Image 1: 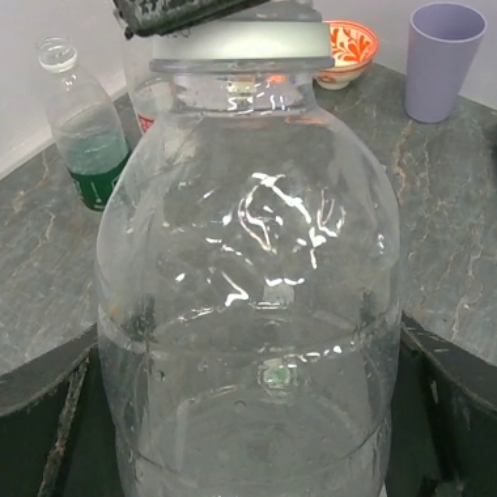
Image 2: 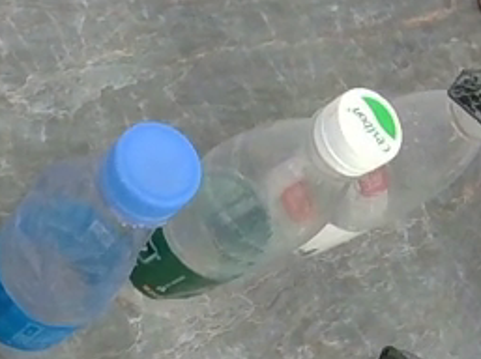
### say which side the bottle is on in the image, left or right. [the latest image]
left

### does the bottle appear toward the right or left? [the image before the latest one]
left

